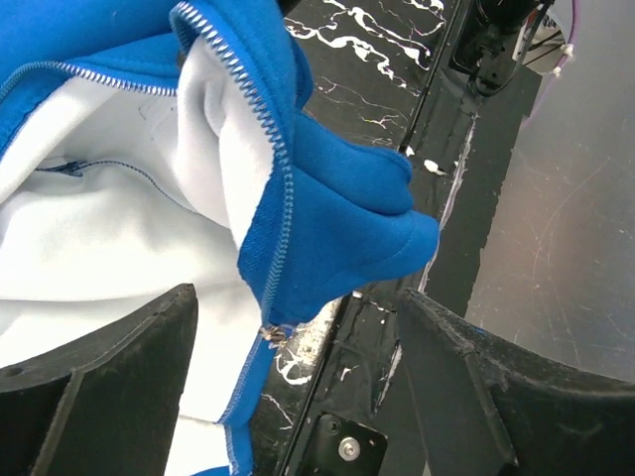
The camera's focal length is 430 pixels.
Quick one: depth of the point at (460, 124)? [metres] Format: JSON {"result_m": 0.496}
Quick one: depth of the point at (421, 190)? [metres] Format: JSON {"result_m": 0.467}
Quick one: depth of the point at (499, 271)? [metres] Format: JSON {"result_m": 0.467}
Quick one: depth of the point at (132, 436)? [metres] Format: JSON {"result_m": 0.091}
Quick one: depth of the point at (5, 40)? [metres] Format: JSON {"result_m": 0.215}
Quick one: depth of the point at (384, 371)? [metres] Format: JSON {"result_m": 0.417}
